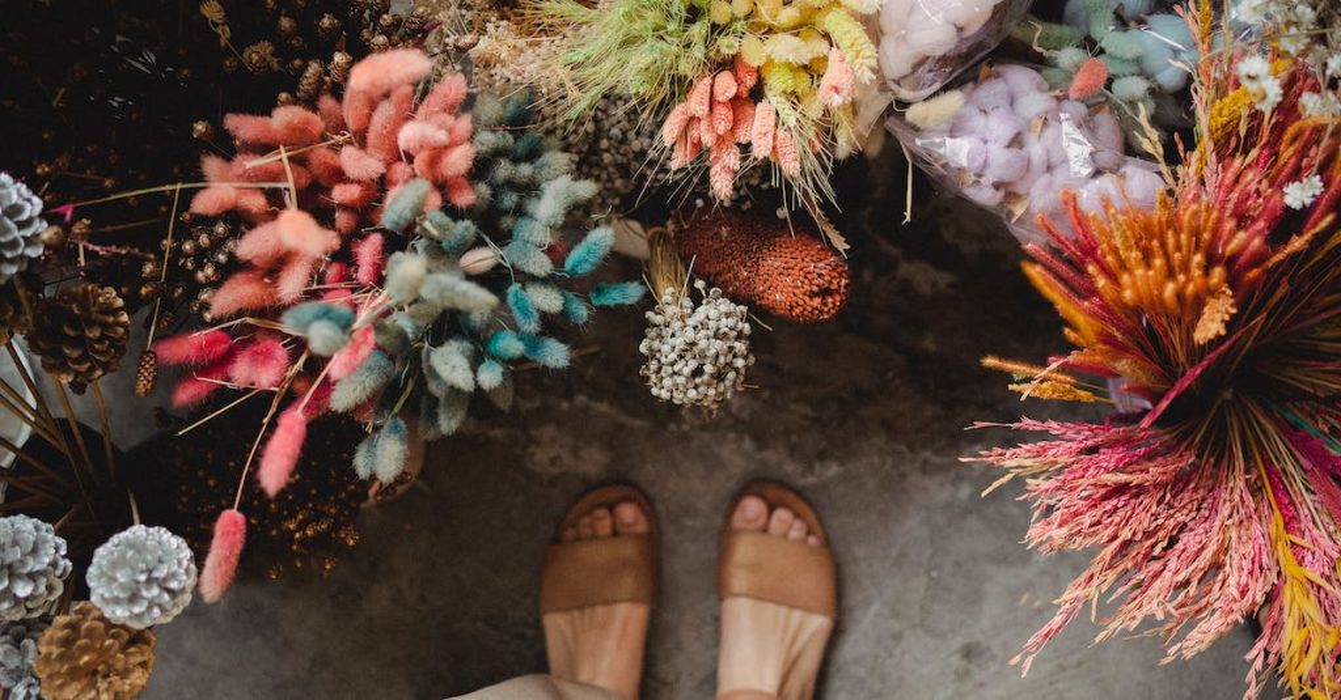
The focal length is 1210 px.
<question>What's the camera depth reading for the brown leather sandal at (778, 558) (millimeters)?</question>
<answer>1017 mm.</answer>
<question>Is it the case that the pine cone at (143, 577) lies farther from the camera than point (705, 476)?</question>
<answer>Nope.</answer>
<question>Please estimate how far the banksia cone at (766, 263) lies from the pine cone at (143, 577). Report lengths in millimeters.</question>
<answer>428 mm.</answer>
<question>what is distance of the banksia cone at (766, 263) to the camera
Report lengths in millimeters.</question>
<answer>815 mm.</answer>
